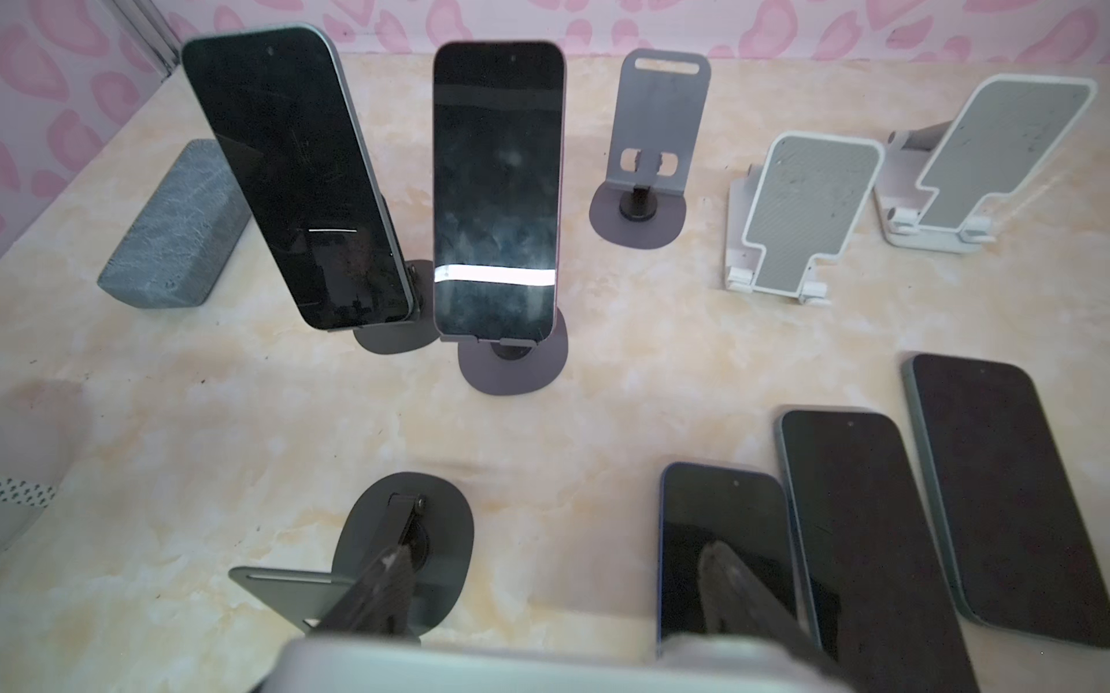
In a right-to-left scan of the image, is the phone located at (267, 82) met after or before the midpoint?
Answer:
after
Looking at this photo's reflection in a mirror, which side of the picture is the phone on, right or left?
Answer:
right
